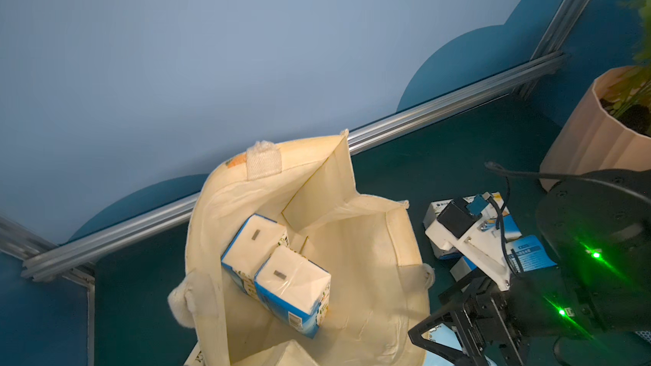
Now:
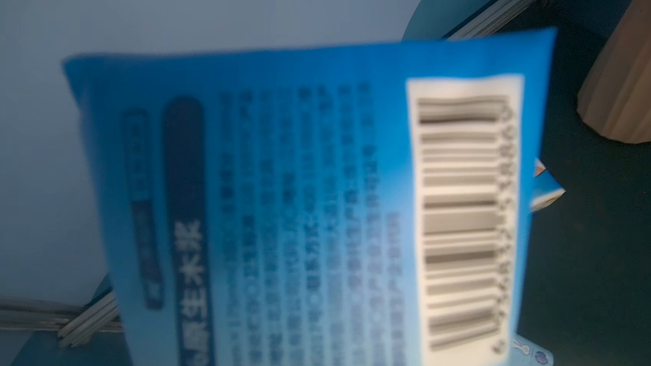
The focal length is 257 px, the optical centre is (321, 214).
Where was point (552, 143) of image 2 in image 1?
[516, 197]
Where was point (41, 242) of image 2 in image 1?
[49, 159]
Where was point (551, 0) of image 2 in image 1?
[526, 93]
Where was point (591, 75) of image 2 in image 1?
[550, 149]
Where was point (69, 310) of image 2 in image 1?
[42, 243]
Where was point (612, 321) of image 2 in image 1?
[551, 352]
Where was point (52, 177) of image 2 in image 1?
[87, 99]
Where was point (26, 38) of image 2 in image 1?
out of view
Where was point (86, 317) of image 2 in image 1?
[56, 254]
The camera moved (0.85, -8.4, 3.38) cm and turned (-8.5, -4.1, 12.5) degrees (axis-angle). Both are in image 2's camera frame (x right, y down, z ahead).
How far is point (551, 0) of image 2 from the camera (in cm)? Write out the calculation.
In image 1: (526, 93)
Lens distortion: small, but non-square pixels can throw off triangulation
Estimated depth ~ 57.1 cm
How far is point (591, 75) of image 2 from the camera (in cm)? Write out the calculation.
In image 1: (550, 149)
Lens distortion: small, but non-square pixels can throw off triangulation
Estimated depth ~ 42.6 cm
